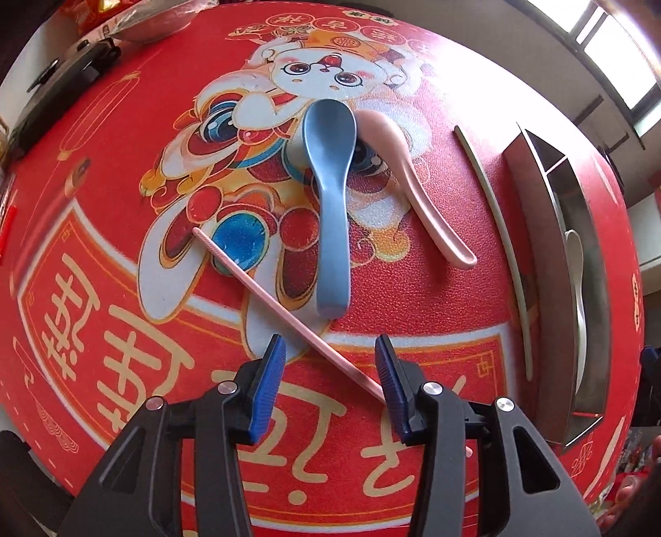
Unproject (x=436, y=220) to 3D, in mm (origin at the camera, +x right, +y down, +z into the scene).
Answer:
(69, -35, 150)

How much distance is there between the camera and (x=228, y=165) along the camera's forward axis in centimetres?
15.3

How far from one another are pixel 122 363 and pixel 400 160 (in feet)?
0.729

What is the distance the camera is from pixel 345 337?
0.133 m

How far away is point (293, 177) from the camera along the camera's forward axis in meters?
0.154

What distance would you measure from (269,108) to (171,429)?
0.705 feet

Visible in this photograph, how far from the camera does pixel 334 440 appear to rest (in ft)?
0.387

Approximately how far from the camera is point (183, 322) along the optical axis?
12.5 centimetres

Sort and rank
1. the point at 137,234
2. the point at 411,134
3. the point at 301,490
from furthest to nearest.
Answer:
1. the point at 411,134
2. the point at 137,234
3. the point at 301,490

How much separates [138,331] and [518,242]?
0.918 feet

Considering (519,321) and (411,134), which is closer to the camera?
(519,321)

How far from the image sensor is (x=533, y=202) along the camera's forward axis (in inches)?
6.26

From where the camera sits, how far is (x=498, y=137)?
0.200 metres

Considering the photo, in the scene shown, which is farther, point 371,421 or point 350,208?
point 350,208

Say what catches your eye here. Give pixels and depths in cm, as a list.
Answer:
- pink spoon (417, 194): 15.4 cm
- red printed mat (124, 257): 12.9 cm
- blue spoon (331, 206): 13.1 cm
- pink chopstick (257, 289): 13.3 cm

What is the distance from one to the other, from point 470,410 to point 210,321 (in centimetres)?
12.8

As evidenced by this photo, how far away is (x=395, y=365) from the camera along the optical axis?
0.295 feet

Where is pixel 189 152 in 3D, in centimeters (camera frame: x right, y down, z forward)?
(-10.3, -9.1, 15.3)
